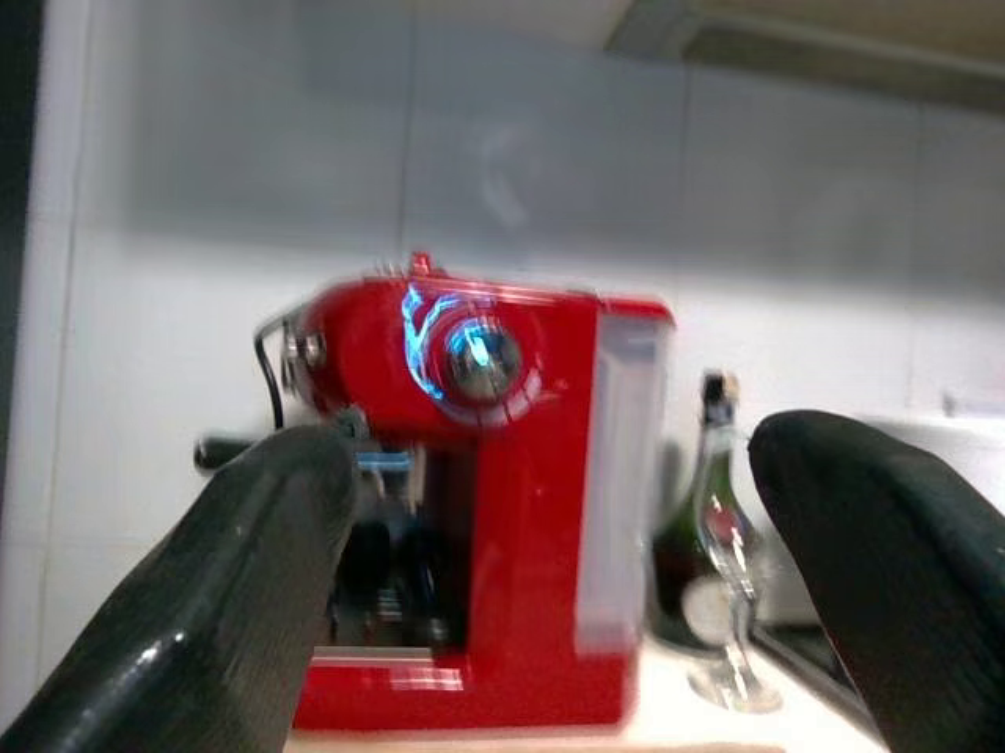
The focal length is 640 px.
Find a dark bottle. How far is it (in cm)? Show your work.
Position in the image: (688, 611)
Endpoints: (681, 649), (719, 372)
Size in pixels = sqrt((719 - 681)**2 + (649 - 372)**2) = 280 px
Real size ~ 23.1 cm
Depth = focal length * real size / size in pixels = 640 * 23.1 / 280 = 52.8 cm
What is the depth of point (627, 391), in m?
0.403
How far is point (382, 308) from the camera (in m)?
0.369
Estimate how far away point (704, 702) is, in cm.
43.6
